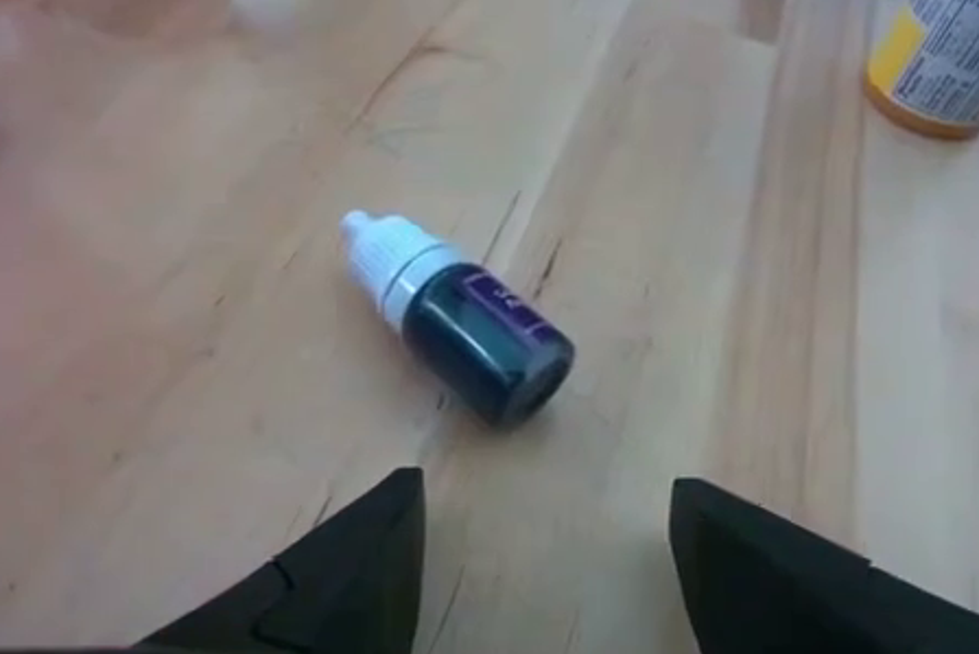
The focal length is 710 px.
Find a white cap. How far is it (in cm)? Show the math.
Pixel: (400, 261)
Edges: (361, 285), (413, 226)
Span in pixels = √((413 - 361)² + (285 - 226)²) = 79 px
Real span ≈ 1.4 cm
Distance = focal length · real span / span in pixels = 710 · 1.4 / 79 = 12.6 cm
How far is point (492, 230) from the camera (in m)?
0.151
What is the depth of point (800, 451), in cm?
13.2
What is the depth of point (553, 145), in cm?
16.7
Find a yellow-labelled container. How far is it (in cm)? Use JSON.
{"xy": [971, 47], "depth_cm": 17.0}
